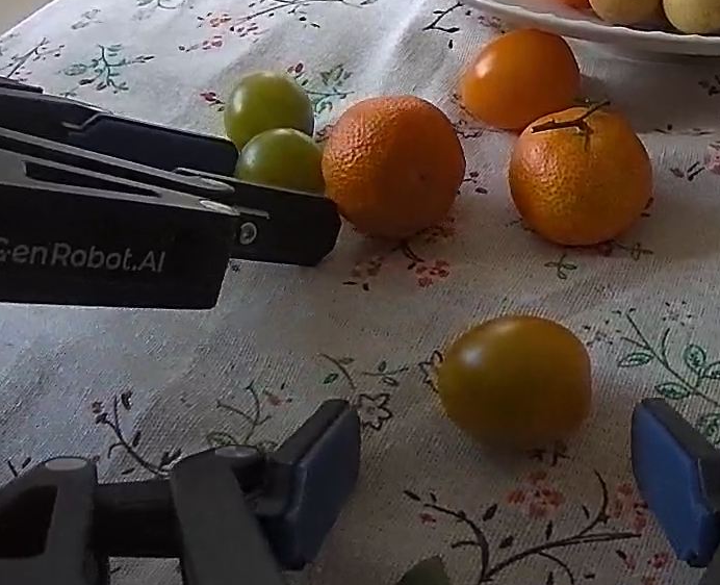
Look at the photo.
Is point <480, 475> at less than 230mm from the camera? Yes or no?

Yes.

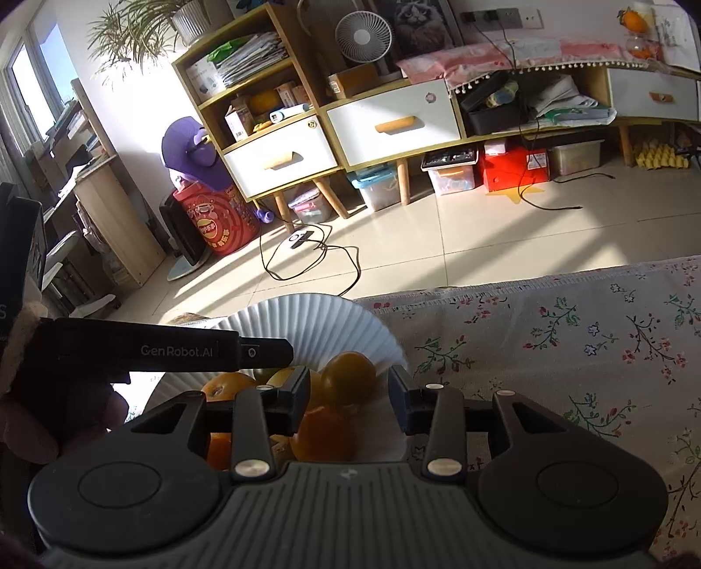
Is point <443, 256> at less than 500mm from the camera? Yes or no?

No.

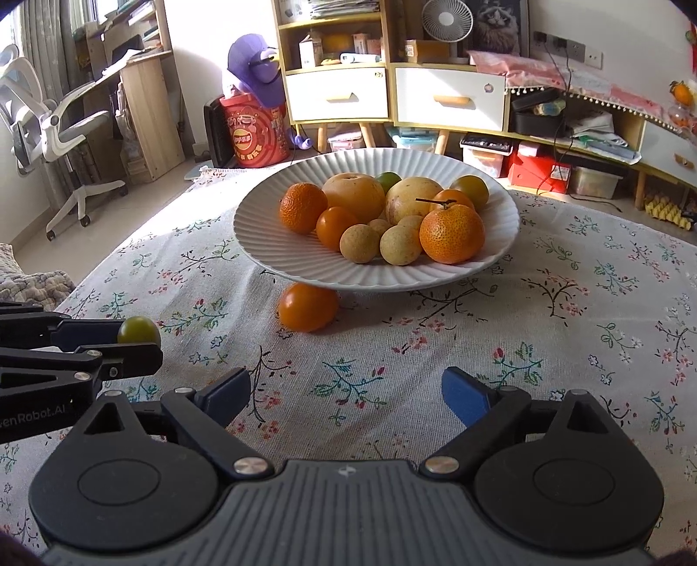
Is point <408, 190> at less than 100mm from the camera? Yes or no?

No.

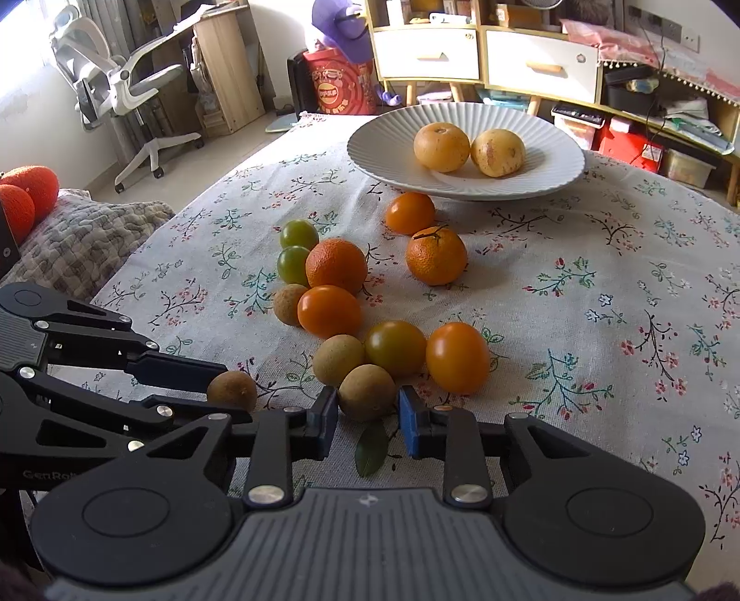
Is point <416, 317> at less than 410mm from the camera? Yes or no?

Yes.

